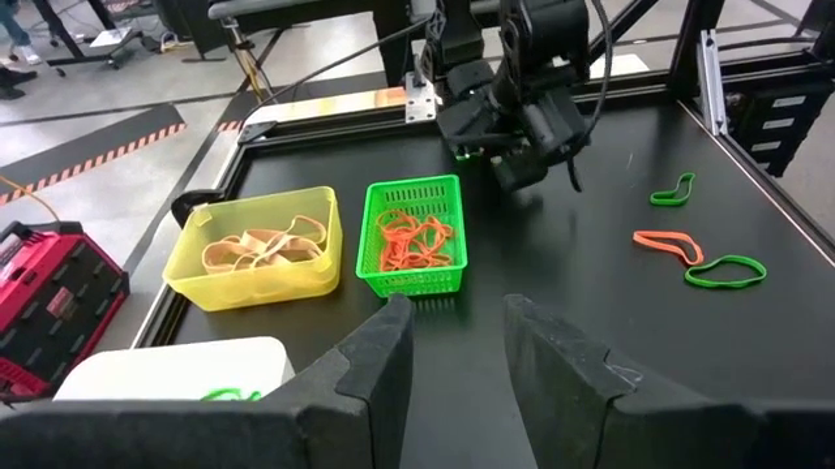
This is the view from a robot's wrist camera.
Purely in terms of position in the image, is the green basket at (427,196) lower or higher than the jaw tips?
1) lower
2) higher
2
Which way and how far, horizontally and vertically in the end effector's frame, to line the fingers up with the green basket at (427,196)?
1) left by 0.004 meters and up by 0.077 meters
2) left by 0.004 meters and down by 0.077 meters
2
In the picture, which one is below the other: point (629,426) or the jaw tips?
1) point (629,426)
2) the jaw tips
1
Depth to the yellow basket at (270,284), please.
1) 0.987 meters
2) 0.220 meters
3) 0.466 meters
3
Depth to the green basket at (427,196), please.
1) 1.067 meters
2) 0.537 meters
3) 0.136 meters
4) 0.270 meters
2
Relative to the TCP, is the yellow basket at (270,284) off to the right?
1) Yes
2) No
2
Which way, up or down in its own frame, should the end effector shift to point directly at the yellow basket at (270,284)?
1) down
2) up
1
